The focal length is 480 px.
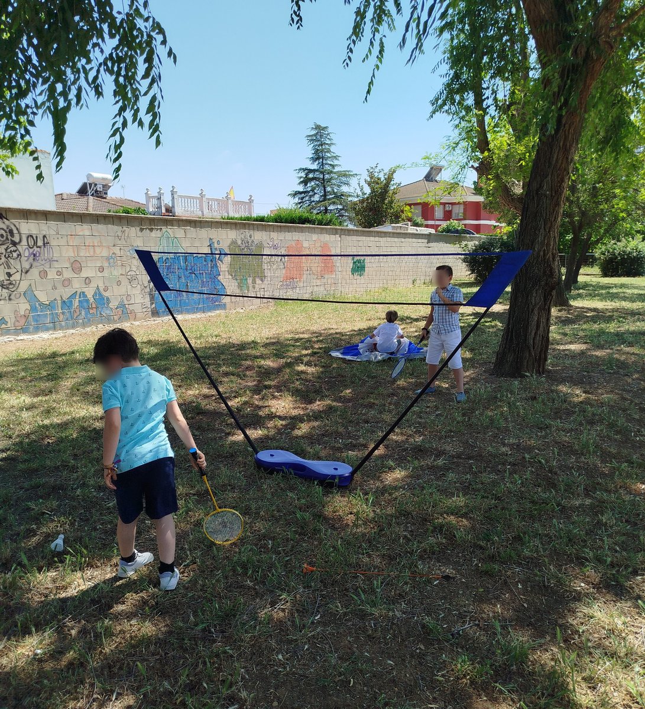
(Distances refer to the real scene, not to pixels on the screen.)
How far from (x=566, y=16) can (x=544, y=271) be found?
2674 millimetres

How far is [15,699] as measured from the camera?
6.31 ft

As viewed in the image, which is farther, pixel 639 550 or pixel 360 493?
pixel 360 493

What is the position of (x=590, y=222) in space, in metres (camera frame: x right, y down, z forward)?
(8.04, -3.97, 14.40)

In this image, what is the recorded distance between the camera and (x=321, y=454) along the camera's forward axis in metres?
4.23

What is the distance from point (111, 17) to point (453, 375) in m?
5.32

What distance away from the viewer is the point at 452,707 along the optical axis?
188 cm

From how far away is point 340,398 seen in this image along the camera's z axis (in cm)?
578

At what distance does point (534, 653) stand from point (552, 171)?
5.12 meters

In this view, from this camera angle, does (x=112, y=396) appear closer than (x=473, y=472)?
Yes

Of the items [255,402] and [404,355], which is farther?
[404,355]

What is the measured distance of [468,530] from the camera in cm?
304

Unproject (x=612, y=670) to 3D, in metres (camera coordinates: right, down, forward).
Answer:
(1.22, 1.33, 2.02)

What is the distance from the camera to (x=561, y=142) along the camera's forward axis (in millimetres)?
5406

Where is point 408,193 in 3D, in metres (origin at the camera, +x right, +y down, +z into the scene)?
(11.50, -21.46, 63.88)

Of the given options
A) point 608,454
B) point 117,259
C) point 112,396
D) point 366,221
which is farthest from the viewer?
point 366,221

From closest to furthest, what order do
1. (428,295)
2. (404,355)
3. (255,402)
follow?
(255,402)
(404,355)
(428,295)

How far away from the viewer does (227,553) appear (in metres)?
2.83

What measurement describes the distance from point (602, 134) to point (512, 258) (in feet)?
13.4

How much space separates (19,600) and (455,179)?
15.0 meters

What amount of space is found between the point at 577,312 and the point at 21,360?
12243 mm

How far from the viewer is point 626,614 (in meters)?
2.33

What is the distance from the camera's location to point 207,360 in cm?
750
